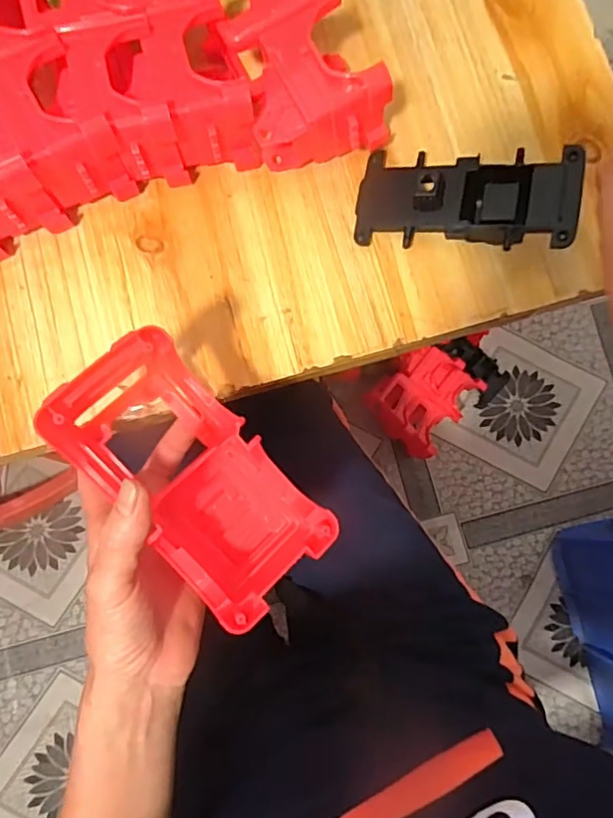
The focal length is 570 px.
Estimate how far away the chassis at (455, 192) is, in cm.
39.5
